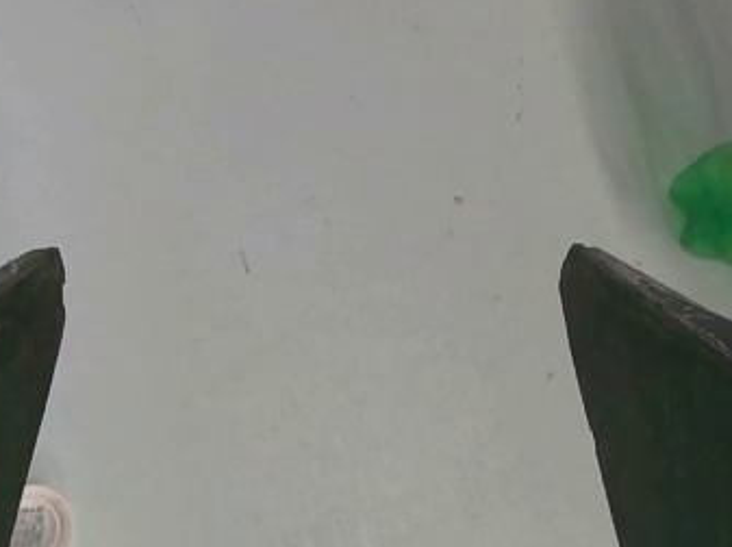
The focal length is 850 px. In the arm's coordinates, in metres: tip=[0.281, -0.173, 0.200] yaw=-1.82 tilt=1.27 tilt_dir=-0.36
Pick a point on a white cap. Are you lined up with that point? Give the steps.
White cap: pixel (35, 530)
Going straight down, the gripper lands at: (153, 391)
Offset right in the picture ~ -0.036 m
Offset up in the picture ~ -0.047 m
Picture right, in the arm's axes = (cos(yaw), sin(yaw)) = (cos(-1.82), sin(-1.82)) = (-0.247, -0.969)
Picture up, in the arm's axes = (-sin(yaw), cos(yaw)) = (0.969, -0.247)
Move = offset right * picture right + offset up * picture up = -0.036 * (-0.247, -0.969) + (-0.047) * (0.969, -0.247) = (-0.037, 0.046) m
Target = tip + move = (0.281, -0.173) + (-0.037, 0.046) = (0.244, -0.127) m
Distance to move = sqrt((-0.037)**2 + 0.046**2) = 0.059 m
Lined up (within 0.02 m)? 0.059 >= 0.02, so no
